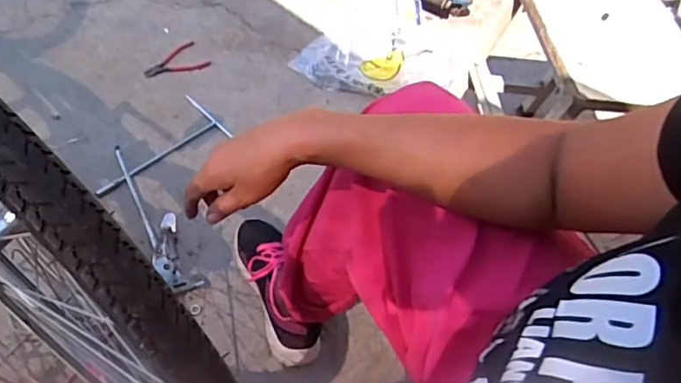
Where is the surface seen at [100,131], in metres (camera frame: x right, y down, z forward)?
(-0.479, -0.119, 0.995)

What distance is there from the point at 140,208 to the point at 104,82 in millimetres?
331

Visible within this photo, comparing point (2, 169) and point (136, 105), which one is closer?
point (2, 169)

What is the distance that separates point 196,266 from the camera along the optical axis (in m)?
0.905

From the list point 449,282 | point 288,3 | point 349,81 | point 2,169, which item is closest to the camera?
point 2,169

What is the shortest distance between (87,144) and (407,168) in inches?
28.75

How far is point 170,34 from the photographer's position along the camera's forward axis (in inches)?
46.22

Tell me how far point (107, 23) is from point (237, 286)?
720 millimetres

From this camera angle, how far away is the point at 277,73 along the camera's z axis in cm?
118.0

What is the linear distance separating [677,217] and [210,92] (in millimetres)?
944

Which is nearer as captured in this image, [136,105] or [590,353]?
[590,353]

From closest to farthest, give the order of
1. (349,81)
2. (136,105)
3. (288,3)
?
1. (136,105)
2. (349,81)
3. (288,3)

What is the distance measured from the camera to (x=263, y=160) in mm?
465

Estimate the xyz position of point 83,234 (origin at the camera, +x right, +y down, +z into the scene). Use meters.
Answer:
(-0.117, 0.020, 0.227)

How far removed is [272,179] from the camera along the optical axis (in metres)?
0.473

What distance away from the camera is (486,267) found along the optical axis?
0.488 metres

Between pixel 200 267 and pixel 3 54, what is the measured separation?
0.657m

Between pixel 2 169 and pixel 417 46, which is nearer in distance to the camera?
pixel 2 169

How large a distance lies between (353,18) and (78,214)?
4.390 ft

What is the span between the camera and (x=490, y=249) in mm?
488

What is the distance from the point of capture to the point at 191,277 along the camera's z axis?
2.832 feet

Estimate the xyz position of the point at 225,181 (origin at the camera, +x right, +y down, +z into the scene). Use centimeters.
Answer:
(-10.8, -0.9, 48.7)

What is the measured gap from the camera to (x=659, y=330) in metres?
0.263
